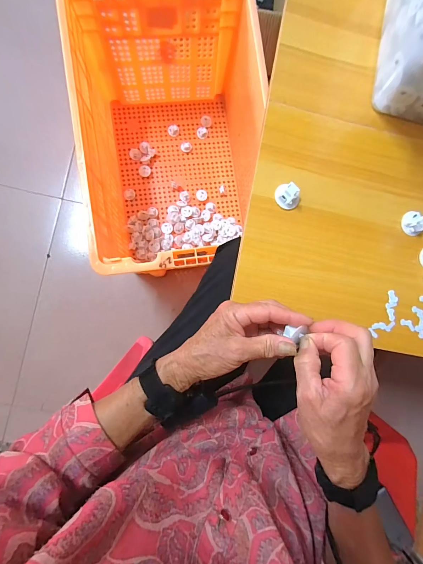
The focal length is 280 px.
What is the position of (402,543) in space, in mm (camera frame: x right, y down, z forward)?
(381, 521, 521)

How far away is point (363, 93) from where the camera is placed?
1.312 feet

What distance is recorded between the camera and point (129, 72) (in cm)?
77.3

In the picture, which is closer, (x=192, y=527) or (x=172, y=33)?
(x=192, y=527)

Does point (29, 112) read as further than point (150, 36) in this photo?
Yes

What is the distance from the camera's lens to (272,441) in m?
0.337

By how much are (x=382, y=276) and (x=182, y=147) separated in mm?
712

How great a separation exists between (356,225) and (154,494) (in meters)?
0.386

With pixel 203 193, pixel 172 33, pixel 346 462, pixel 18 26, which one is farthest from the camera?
pixel 18 26

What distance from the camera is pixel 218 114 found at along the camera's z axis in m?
0.903

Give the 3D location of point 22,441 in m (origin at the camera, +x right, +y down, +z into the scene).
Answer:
(-0.192, 0.163, 0.284)

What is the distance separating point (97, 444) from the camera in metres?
0.276

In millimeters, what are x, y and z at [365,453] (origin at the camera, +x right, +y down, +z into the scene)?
(149, 166, 259)

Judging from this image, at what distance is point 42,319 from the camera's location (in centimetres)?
81.6

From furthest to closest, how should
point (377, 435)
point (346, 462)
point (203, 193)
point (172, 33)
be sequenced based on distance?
point (203, 193), point (172, 33), point (377, 435), point (346, 462)

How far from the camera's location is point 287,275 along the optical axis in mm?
364

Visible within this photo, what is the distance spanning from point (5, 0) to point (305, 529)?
1.602m

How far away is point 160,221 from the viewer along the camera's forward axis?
84.5 cm

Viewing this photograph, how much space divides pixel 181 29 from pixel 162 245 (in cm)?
50.2

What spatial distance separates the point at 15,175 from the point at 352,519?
134.7 centimetres

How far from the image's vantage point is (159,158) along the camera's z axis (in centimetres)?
86.7

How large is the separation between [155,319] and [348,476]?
2.215ft

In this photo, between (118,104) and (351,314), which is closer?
(351,314)
